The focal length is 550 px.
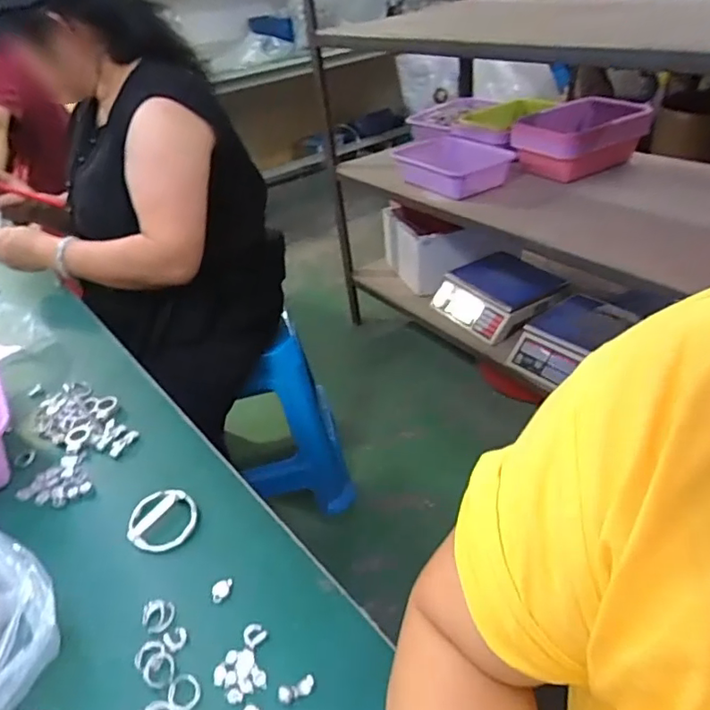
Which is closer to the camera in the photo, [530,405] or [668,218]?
[668,218]

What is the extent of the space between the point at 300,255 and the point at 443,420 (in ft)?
3.53

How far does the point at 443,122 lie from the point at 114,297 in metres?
1.01

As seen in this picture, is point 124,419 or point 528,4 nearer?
point 124,419

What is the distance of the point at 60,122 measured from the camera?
5.354 feet

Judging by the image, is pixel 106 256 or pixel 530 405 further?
pixel 530 405

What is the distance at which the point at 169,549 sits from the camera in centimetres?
47.7

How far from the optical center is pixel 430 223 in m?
1.51

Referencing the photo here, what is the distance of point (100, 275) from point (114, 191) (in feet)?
0.52

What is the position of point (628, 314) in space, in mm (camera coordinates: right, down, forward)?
(647, -96, 1303)

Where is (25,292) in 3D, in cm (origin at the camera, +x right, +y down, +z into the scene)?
(-55.5, -10.5, 92.7)

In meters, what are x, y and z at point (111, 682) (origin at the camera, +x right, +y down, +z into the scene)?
(-0.174, 0.234, 0.392)

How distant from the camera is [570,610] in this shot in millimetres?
220

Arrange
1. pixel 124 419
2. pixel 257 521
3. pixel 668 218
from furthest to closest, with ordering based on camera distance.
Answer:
pixel 668 218, pixel 124 419, pixel 257 521

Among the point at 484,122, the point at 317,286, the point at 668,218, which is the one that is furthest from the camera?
the point at 317,286

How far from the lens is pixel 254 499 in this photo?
1.665ft

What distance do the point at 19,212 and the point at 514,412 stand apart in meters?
1.22

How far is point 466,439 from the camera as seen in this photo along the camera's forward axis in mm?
1444

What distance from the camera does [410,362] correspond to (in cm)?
168.1

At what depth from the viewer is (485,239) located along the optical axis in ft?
4.94

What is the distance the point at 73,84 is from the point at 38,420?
59.5 centimetres

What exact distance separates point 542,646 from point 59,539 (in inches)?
17.01

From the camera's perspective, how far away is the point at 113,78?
0.90m
